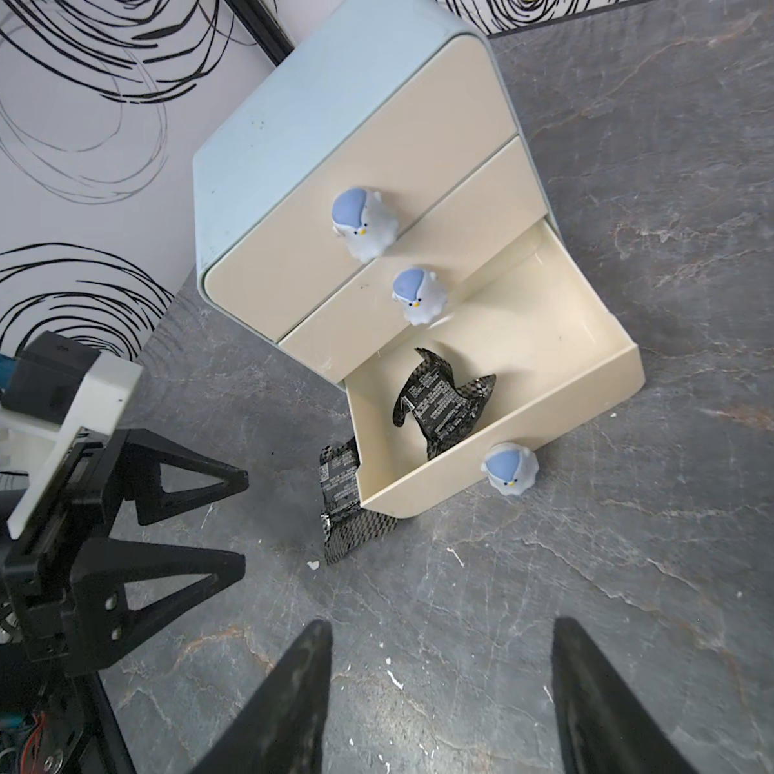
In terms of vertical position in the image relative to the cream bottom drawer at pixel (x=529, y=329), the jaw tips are further down.
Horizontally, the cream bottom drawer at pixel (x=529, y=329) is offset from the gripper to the right.
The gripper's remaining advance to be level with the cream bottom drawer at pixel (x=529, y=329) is 8.7 inches.
